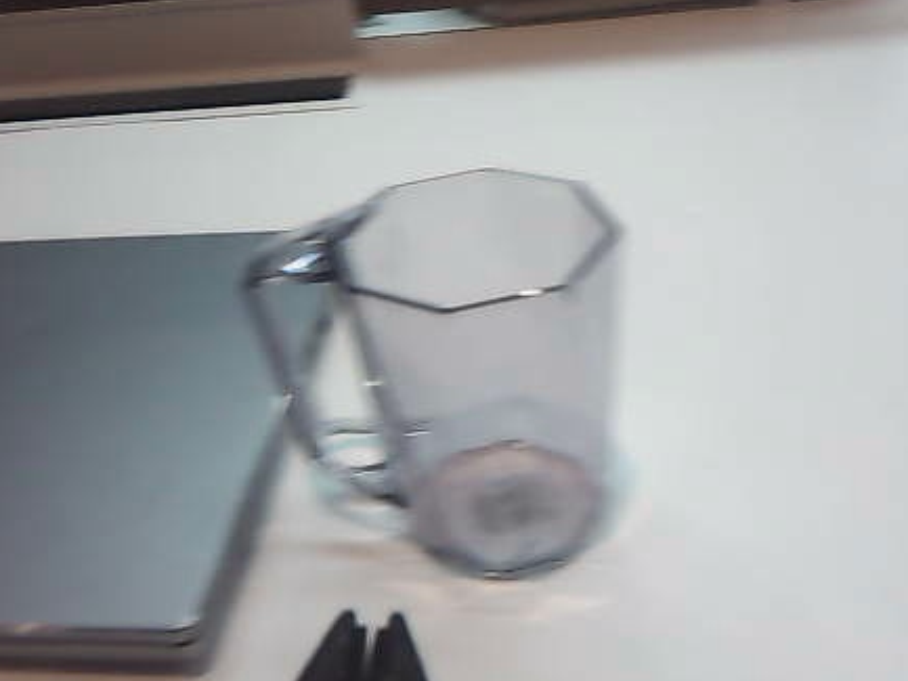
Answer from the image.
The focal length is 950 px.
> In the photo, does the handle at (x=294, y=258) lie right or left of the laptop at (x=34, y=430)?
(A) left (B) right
B
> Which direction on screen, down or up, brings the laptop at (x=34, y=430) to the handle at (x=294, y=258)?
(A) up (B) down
A
